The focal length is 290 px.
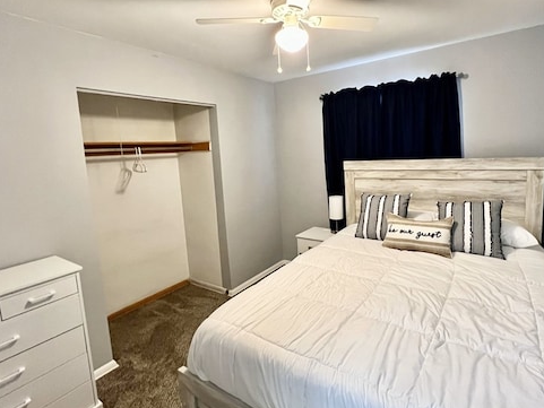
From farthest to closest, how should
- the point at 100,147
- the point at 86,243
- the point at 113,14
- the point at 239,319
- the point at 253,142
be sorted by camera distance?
1. the point at 253,142
2. the point at 100,147
3. the point at 86,243
4. the point at 113,14
5. the point at 239,319

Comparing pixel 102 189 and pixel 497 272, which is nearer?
pixel 497 272

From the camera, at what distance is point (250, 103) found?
3.27 metres

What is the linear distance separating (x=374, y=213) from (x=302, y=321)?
4.62ft

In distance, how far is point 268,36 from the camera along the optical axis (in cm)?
209

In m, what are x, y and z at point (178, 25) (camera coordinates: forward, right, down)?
(1.92, -0.61, -1.19)

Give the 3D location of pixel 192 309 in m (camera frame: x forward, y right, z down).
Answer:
(3.08, -0.77, 1.04)

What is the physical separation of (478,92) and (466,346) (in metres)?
2.20

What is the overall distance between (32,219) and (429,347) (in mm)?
2257

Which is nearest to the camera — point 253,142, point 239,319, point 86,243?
point 239,319

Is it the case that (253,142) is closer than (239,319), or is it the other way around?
(239,319)

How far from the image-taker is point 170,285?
3.52 metres

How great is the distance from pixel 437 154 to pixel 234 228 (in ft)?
7.18

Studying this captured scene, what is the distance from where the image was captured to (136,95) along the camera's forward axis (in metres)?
2.33

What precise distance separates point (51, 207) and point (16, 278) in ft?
1.54

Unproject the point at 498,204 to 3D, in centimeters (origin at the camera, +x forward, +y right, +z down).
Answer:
(199, 169, 0)

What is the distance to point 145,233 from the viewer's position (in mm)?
3249

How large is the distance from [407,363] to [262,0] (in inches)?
75.3

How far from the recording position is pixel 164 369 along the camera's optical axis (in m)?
2.28

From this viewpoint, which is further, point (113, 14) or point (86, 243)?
point (86, 243)

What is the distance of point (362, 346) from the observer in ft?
3.88

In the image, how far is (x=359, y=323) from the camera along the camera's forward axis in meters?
1.33

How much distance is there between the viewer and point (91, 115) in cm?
275
